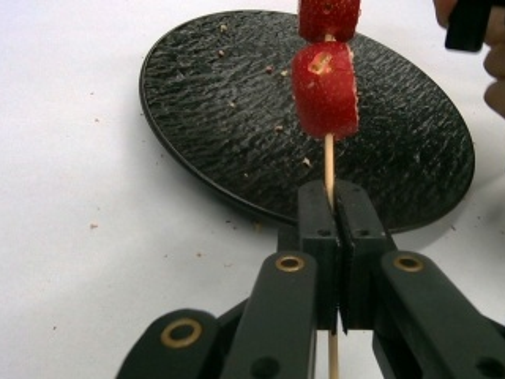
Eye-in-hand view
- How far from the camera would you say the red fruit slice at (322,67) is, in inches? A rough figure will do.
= 4
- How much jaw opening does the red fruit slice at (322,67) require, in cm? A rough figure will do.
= 2
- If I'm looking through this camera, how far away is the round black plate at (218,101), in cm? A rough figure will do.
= 20
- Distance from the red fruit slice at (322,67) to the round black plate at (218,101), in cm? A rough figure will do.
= 12
